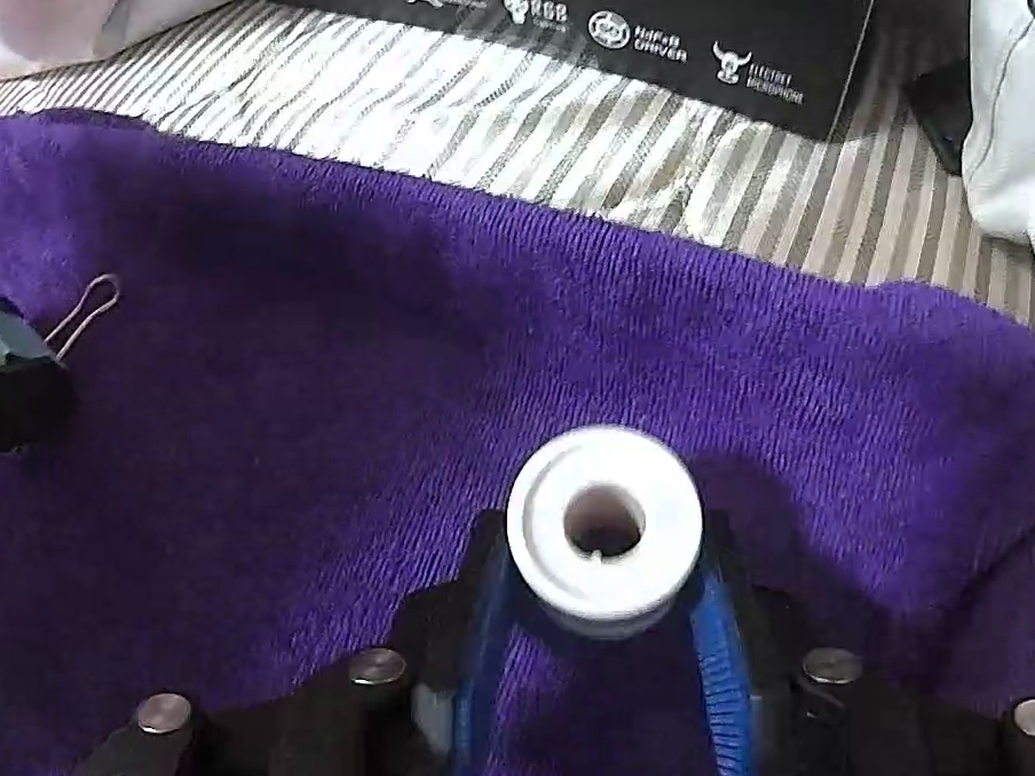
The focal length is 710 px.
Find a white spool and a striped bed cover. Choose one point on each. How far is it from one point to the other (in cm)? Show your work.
White spool: pixel (602, 513), depth ≈ 10.7 cm
Striped bed cover: pixel (507, 120), depth ≈ 18.7 cm
Gap across the image ≈ 9.3 cm
Depth gap = 18.7 − 10.7 = 8.0 cm
Straight-line distance = √(gap across the image² + depth gap²) = √(9.3² + 8.0²) = 12.3 cm
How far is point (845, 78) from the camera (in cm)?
16.1
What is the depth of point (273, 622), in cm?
12.1
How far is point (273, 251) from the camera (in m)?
0.140
